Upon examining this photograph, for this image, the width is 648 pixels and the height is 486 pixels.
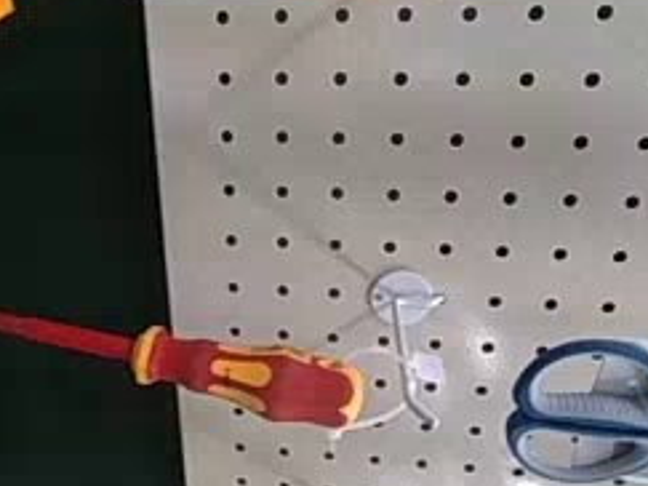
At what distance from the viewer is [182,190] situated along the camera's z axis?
1.019 ft

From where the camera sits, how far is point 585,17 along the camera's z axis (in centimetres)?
27.1

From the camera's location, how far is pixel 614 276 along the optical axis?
1.031ft

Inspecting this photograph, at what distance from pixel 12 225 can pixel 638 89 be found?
346 mm

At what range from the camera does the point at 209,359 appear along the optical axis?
24.8cm

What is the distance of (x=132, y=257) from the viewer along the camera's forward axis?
1.126 feet

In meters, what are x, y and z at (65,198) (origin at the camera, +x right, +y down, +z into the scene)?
(-0.155, -0.026, 0.331)

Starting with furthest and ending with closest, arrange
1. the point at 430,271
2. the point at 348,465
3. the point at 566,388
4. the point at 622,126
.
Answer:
1. the point at 348,465
2. the point at 566,388
3. the point at 430,271
4. the point at 622,126

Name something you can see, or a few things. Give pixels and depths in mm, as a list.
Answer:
- red screwdriver (230,372): 245 mm

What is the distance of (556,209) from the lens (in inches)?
11.93

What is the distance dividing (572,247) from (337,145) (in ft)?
0.429

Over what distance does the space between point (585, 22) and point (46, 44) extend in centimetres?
26.7

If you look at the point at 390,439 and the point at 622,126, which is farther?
the point at 390,439

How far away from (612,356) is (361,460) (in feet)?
0.609

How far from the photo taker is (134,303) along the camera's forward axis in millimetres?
354

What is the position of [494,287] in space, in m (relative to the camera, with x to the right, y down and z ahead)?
(0.090, 0.024, 0.320)

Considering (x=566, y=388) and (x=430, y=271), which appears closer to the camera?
(x=430, y=271)

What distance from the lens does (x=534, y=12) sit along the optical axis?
272 mm
